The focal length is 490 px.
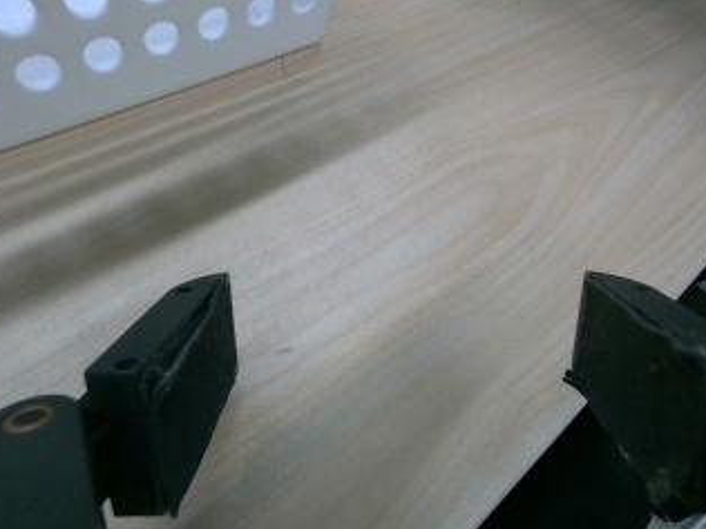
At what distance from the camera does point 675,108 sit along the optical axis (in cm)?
19.5

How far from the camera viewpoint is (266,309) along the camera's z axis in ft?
0.39

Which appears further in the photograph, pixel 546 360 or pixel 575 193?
pixel 575 193

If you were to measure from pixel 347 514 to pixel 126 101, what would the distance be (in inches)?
4.71

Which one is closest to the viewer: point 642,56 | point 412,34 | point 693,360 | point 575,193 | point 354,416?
point 693,360

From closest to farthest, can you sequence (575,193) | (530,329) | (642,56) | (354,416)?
1. (354,416)
2. (530,329)
3. (575,193)
4. (642,56)

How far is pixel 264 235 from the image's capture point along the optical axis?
0.13 m

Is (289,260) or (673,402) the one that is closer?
(673,402)

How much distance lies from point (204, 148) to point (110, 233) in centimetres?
3.5

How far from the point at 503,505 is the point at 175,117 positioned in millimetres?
139

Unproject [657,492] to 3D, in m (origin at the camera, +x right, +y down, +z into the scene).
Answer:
(0.045, 0.034, 0.070)

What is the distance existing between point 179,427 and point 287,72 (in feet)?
0.41

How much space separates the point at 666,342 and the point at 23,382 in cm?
11.9

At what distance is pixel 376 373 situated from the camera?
0.387 feet

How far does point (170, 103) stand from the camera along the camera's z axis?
143 mm

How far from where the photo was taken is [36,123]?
0.12 metres

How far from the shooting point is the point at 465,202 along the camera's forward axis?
0.488ft

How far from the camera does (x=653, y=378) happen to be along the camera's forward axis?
7.1 centimetres

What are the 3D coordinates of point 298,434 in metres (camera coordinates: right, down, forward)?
(-0.012, 0.038, 0.108)

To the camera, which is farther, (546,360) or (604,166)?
(604,166)

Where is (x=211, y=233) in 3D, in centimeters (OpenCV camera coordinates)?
(-3.7, -0.8, 12.7)

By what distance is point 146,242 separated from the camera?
4.80 inches

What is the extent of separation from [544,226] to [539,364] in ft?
0.15
